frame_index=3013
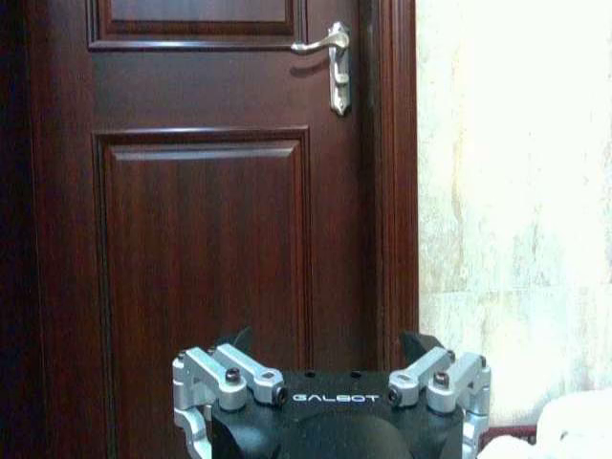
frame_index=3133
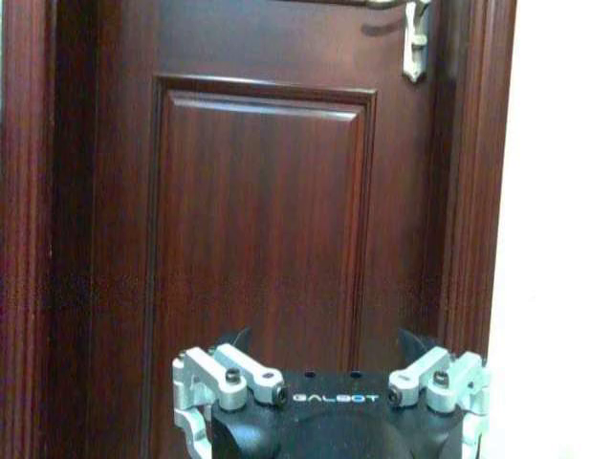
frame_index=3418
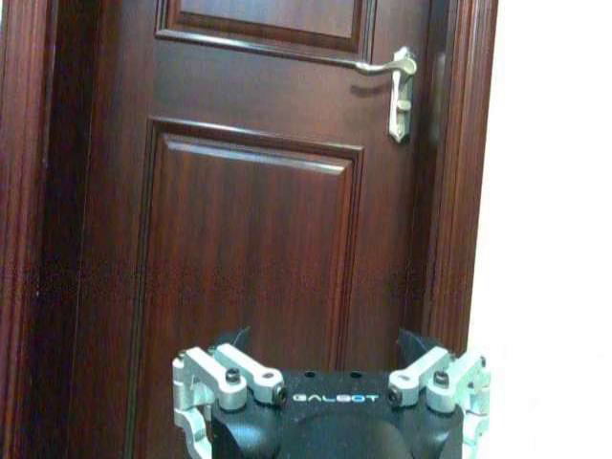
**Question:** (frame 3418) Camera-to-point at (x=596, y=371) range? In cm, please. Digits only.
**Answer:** 55.7

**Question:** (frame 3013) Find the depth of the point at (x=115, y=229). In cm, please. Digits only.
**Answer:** 64.2

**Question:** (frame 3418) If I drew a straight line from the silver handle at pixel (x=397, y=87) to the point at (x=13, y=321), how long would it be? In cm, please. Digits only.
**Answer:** 76.8

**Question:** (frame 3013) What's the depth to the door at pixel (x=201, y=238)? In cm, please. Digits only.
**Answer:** 65.9

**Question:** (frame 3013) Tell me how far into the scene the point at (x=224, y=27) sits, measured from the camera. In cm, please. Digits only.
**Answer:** 65.2

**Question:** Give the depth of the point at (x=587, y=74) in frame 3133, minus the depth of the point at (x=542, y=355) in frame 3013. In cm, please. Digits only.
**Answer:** -11.7

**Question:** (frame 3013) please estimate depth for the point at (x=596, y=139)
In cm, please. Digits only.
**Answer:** 62.3

